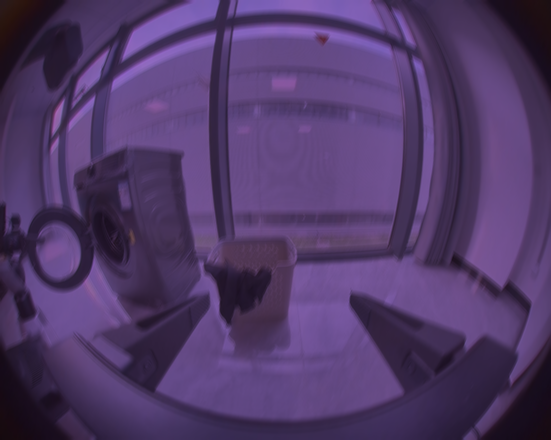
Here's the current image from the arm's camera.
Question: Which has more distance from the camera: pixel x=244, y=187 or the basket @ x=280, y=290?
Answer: Pixel x=244, y=187

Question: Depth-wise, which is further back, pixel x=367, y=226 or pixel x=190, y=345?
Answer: Pixel x=367, y=226

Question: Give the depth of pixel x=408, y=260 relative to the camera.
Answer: 1.054 m

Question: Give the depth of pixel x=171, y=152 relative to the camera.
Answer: 0.651 m

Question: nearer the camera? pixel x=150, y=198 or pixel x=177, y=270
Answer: Pixel x=150, y=198

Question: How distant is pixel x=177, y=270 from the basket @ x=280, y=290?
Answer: 0.569 m

